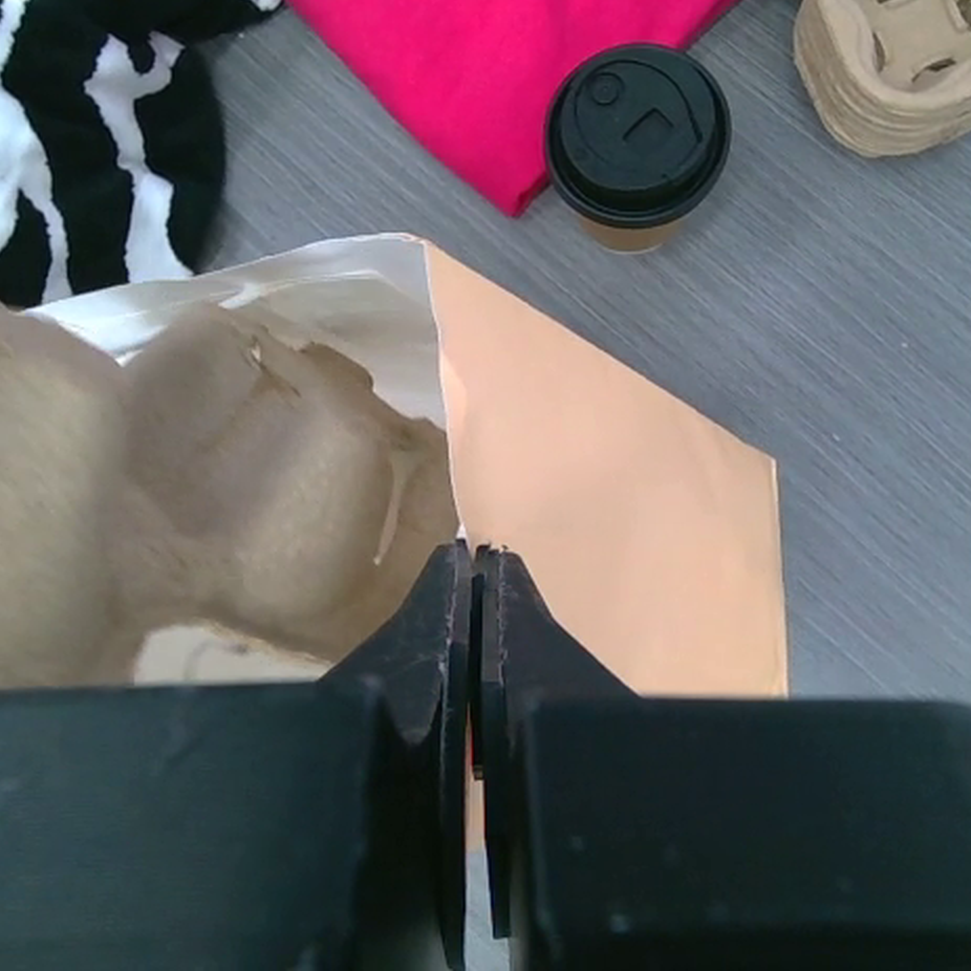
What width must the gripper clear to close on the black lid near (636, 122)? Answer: 3.3 inches
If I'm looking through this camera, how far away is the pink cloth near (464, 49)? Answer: I'd estimate 18.7 inches.
